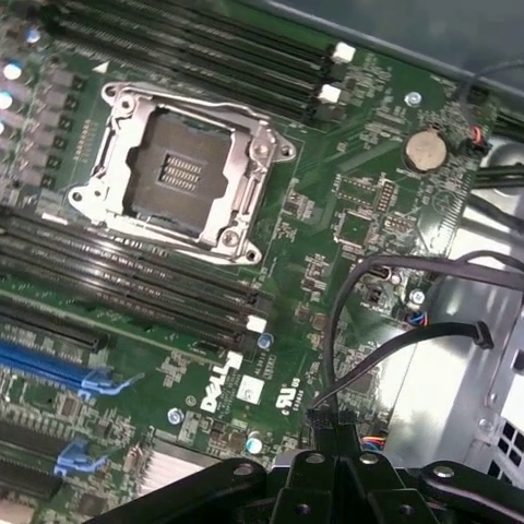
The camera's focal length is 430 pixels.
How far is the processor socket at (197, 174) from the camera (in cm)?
21.5
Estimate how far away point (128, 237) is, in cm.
21.9
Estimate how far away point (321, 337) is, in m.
0.225
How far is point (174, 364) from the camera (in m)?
0.225
